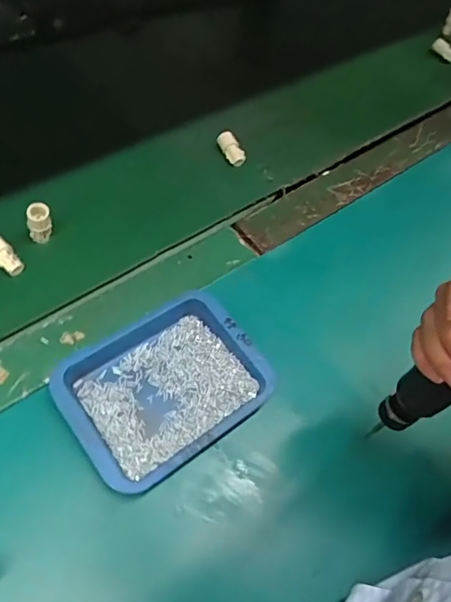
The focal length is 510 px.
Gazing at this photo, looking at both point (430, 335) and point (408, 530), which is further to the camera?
point (408, 530)

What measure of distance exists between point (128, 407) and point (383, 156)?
0.440 metres

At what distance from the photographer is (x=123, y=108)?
0.795 m

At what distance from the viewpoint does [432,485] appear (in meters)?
0.428

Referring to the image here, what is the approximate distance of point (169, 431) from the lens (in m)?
0.410

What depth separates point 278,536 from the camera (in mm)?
435

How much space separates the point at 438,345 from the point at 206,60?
930mm

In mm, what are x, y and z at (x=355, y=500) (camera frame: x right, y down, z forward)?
(113, 173, 438)

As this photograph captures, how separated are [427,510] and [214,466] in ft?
0.605

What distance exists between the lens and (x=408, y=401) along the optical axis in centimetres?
35.3

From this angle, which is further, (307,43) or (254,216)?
(307,43)

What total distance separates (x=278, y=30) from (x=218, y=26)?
111mm

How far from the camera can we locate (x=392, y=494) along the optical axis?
43.5cm

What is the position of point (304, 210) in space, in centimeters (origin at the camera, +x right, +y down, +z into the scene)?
(8.8, -10.1, 56.0)

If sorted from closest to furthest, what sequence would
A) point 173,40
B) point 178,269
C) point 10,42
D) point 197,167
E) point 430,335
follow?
point 430,335 → point 178,269 → point 197,167 → point 10,42 → point 173,40

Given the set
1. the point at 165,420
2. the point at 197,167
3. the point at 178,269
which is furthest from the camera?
the point at 197,167

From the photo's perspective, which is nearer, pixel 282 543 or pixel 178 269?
pixel 282 543

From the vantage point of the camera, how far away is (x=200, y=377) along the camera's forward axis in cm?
43.5

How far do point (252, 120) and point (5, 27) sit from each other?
1.120 feet

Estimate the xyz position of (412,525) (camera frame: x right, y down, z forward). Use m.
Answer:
(0.157, 0.188, 0.424)

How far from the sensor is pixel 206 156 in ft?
1.945

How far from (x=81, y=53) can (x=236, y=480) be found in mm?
656

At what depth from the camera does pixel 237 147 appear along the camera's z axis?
58.9cm
